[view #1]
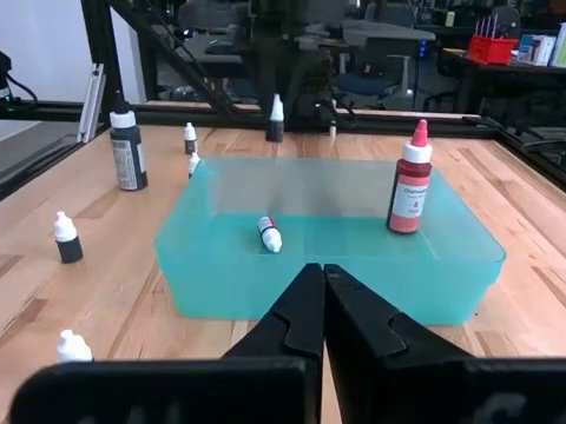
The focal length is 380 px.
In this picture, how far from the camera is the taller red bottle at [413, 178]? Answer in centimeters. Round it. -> The taller red bottle at [413, 178] lies at roughly 38cm from the camera.
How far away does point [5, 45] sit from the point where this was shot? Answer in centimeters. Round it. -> In this image, the depth of point [5, 45] is roughly 257cm.
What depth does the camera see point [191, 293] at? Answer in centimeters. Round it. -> Point [191, 293] appears at a camera distance of 28cm.
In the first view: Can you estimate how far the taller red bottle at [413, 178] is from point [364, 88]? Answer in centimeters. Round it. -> Point [364, 88] and the taller red bottle at [413, 178] are 279cm apart.
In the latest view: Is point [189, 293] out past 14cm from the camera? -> Yes.
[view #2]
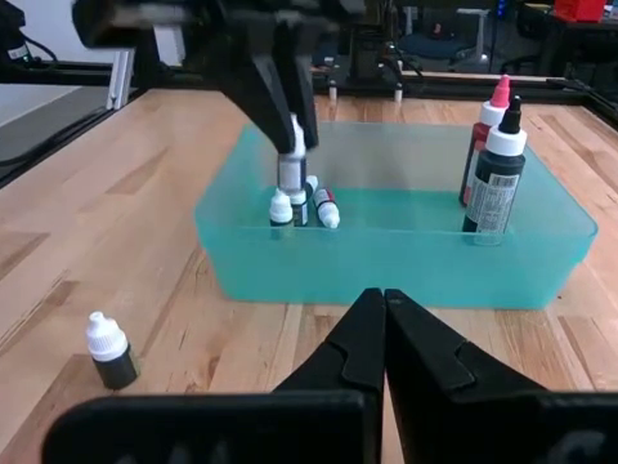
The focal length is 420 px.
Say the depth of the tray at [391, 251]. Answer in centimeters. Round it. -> The tray at [391, 251] lies at roughly 25cm from the camera.
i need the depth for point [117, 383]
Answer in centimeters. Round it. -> The distance from the camera to point [117, 383] is 24cm.
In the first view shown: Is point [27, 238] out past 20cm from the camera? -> Yes.
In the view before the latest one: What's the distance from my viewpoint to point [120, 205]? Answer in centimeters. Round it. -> Point [120, 205] has a depth from the camera of 46cm.
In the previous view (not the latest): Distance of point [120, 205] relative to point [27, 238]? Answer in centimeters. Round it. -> Point [120, 205] lies at a distance from point [27, 238] of about 10cm.
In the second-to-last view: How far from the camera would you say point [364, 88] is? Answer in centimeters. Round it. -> Point [364, 88] is at a depth of 296cm.
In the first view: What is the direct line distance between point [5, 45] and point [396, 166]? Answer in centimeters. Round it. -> The distance from point [5, 45] to point [396, 166] is 314cm.
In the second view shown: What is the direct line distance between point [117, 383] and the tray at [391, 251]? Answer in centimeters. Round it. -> The estimated distance from the tray at [391, 251] to point [117, 383] is 17cm.
